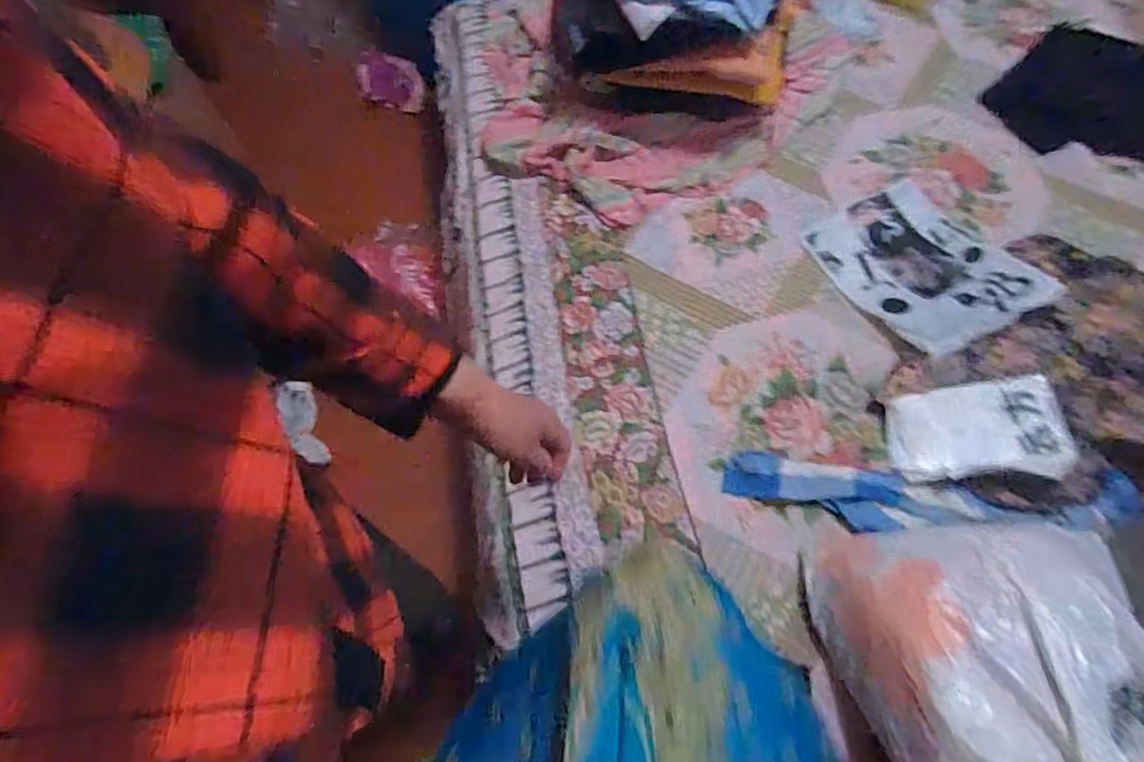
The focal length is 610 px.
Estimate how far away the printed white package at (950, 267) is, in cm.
96.6
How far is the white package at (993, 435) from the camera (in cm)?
84.5
